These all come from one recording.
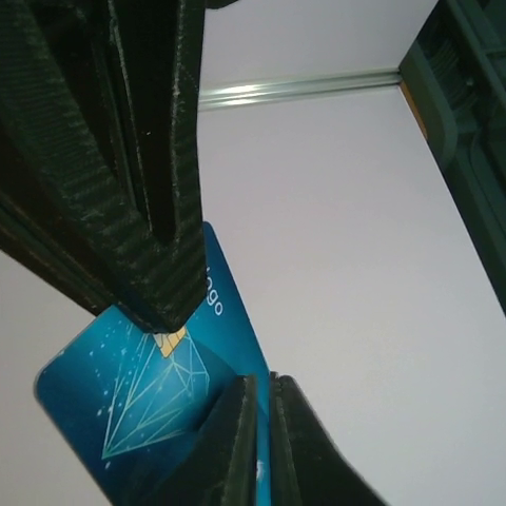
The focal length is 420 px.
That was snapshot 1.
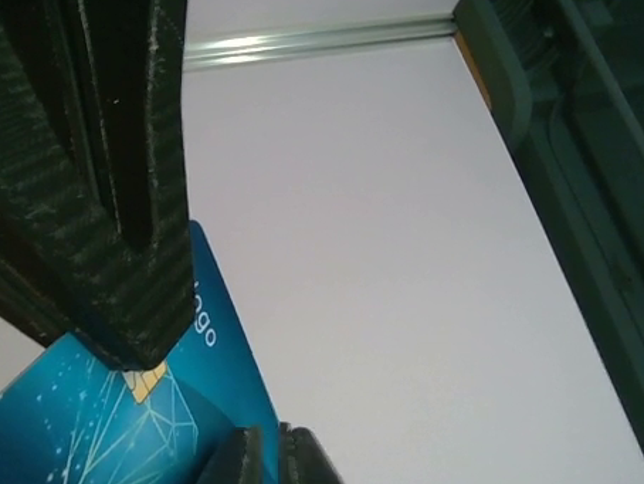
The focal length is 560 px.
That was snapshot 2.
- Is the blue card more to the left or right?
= left
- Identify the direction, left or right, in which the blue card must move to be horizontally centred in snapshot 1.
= right
